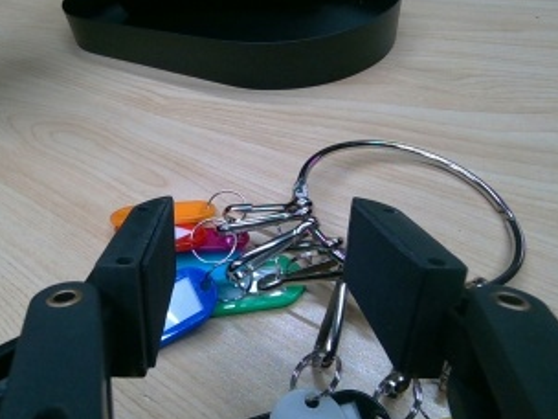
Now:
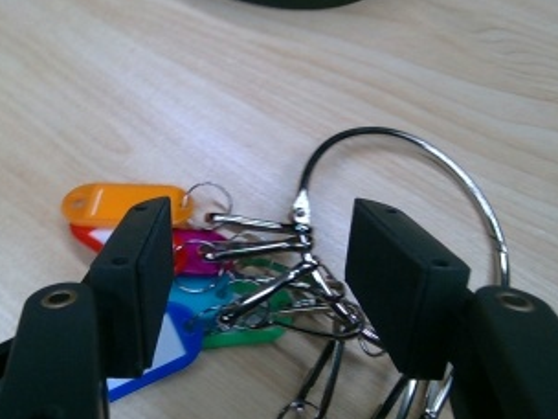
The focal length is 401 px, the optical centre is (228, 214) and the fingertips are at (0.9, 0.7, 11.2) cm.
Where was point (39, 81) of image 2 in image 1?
[105, 151]
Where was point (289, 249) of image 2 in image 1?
[292, 217]
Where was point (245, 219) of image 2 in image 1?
[254, 207]
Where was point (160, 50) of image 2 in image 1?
[194, 123]
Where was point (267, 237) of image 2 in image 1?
[272, 214]
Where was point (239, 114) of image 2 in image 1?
[256, 153]
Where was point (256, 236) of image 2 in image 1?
[263, 215]
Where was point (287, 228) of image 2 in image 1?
[290, 207]
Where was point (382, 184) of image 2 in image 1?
[382, 184]
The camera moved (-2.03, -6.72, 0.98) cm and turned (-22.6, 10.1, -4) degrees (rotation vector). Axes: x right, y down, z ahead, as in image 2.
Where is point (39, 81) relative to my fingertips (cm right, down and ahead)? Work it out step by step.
Same point in image 1: (105, 151)
Lens distortion: small
Without the rotation = (105, 151) rotated by (22.6, -10.1, 4) degrees = (4, -61)
Disparity in y = -61 - 81 = -142 px
Pixels from centre = -61 - 214 = -275 px
Depth = (focal length * move down - pixels from centre * move ahead) / disparity = (401 * (-6.72) - (-275) * 0.98) / (-142) = (-2694.72 - (-269.5)) / (-142) = -2425.22 / (-142) = 17.1 cm
Right of the camera = (x - centre x) * depth / focal length = (39 - 228) * 17.1 / 401 = -8.1 cm
Down from the camera = (y - centre y) * depth / focal length = (81 - 214) * 17.1 / 401 = -5.7 cm
Offset = (right, down, depth) - fingertips = (-8.1, -5.7, 17.1) - (0.9, 0.7, 11.2) = (-9.0, -6.4, 5.9) cm
Between the fingers? no
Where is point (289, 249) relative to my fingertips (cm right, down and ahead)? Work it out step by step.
Same point in image 1: (292, 217)
Lens distortion: small
Without the rotation = (292, 217) rotated by (22.6, -10.1, 4) degrees = (228, 54)
Disparity in y = 54 - 249 = -195 px
Pixels from centre = 54 - 214 = -160 px
Depth = (focal length * move down - pixels from centre * move ahead) / disparity = (401 * (-6.72) - (-160) * 0.98) / (-195) = (-2694.72 - (-156.8)) / (-195) = -2537.92 / (-195) = 13.0 cm
Right of the camera = (x - centre x) * depth / focal length = (289 - 228) * 13.0 / 401 = 2.0 cm
Down from the camera = (y - centre y) * depth / focal length = (249 - 214) * 13.0 / 401 = 1.1 cm
Offset = (right, down, depth) - fingertips = (2.0, 1.1, 13.0) - (0.9, 0.7, 11.2) = (1.1, 0.4, 1.8) cm
Between the fingers? no
